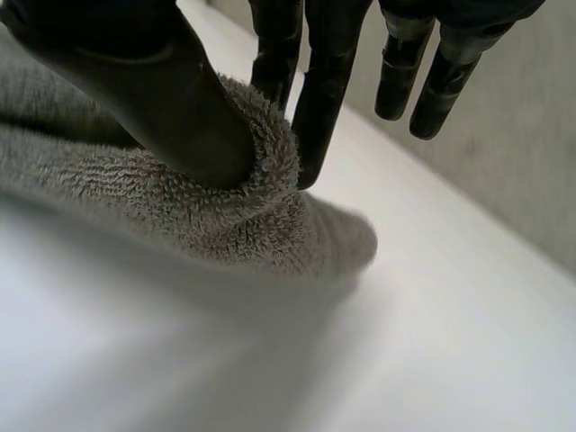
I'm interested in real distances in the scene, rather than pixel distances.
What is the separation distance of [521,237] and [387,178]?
0.261 m

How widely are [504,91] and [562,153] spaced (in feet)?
0.437

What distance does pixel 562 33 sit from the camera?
0.522 m

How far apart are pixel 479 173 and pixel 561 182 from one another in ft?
0.386

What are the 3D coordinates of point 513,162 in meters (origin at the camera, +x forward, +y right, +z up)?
(0.590, 0.384, 0.085)

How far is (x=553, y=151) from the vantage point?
553mm

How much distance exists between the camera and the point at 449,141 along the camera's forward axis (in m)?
0.646

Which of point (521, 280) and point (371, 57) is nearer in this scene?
point (521, 280)

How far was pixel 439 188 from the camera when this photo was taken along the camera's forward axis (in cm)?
62.0

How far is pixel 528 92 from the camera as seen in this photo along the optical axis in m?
0.559

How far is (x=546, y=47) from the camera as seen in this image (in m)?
0.535

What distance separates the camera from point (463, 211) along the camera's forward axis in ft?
1.935

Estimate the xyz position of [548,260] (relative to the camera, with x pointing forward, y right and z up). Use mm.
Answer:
(578, 434, -78)

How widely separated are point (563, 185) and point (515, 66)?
8.10 inches

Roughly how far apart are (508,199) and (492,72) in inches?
8.45

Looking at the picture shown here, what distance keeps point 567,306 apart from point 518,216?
16.4cm

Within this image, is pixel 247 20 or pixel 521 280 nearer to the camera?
pixel 521 280

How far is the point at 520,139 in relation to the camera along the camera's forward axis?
0.578 metres

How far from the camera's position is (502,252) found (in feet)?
1.766

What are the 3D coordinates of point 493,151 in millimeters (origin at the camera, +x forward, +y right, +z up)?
(605, 359, 106)
